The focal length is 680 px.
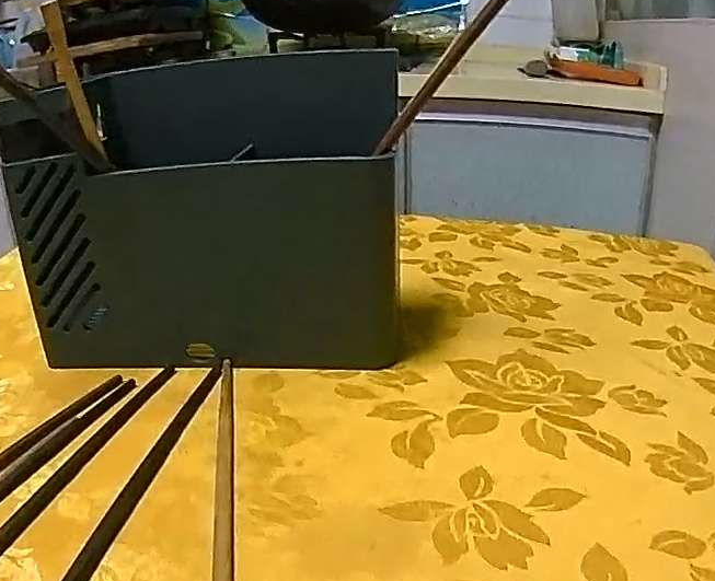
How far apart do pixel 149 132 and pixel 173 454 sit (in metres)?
0.179

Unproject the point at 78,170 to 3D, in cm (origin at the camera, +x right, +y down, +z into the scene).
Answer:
(-14.1, -6.8, 32.4)

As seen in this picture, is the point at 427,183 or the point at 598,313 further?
the point at 427,183

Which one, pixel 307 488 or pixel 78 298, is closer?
pixel 307 488

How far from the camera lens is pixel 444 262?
508 millimetres

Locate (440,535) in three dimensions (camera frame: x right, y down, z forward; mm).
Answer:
(31, 89, 235)

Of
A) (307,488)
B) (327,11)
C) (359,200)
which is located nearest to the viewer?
(307,488)

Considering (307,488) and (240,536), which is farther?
(307,488)

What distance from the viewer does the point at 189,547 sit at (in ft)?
0.759

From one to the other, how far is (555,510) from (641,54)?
3.400 ft

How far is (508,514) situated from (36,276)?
0.279 metres

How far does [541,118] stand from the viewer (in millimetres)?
981

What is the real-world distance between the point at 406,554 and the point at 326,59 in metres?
0.242

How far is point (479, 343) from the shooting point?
1.250ft

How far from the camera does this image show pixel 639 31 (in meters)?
1.063

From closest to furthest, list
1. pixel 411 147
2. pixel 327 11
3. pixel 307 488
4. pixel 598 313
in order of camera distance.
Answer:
pixel 307 488
pixel 598 313
pixel 411 147
pixel 327 11

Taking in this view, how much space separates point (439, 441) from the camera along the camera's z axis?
0.956 ft

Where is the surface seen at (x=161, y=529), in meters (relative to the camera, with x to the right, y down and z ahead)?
(-0.077, 0.090, 0.242)

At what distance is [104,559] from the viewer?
225 mm

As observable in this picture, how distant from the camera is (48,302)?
0.360 metres

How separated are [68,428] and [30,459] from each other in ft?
0.088

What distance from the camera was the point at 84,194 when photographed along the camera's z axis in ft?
1.079

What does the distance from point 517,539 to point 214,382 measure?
0.594ft
